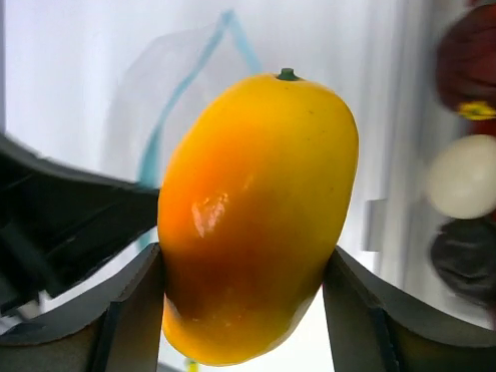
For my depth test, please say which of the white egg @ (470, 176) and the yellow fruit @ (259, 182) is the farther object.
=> white egg
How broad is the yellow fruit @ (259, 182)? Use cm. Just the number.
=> 5.7
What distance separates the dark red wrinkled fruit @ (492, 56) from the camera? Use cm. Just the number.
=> 21.5
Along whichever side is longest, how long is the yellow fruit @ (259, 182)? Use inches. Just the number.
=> 3.9
